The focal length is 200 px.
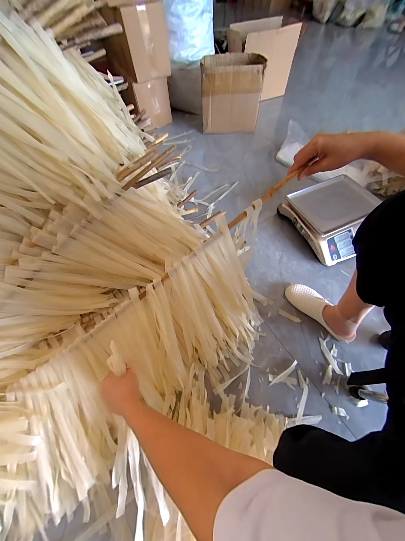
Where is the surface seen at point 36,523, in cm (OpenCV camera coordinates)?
(-38.4, 58.2, 45.2)

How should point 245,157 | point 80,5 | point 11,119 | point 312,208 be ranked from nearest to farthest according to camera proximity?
1. point 11,119
2. point 80,5
3. point 312,208
4. point 245,157

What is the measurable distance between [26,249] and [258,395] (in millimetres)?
743

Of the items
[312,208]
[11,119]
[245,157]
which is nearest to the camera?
[11,119]

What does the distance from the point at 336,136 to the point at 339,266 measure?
1.814ft

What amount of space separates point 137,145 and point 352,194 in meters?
0.869

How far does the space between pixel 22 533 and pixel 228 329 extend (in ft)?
2.163

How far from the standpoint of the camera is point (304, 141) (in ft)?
3.698

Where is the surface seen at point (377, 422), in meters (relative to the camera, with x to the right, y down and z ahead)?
(0.486, 0.422, 0.545)

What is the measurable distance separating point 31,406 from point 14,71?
2.561ft

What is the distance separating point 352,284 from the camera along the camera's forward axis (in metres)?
0.548

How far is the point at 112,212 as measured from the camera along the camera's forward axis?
0.542 m

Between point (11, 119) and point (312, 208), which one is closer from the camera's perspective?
point (11, 119)

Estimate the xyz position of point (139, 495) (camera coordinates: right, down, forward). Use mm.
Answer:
(-126, 451, 394)

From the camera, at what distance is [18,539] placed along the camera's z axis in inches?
17.08

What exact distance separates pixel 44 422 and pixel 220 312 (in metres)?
0.489

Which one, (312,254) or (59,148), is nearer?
(59,148)

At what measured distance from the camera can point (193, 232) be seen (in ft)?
2.237

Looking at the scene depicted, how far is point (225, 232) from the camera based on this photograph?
0.422 meters

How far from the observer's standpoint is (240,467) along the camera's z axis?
0.674 ft

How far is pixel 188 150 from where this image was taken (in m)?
1.210

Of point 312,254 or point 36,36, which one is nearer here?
point 36,36

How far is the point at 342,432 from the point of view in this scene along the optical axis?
535 mm
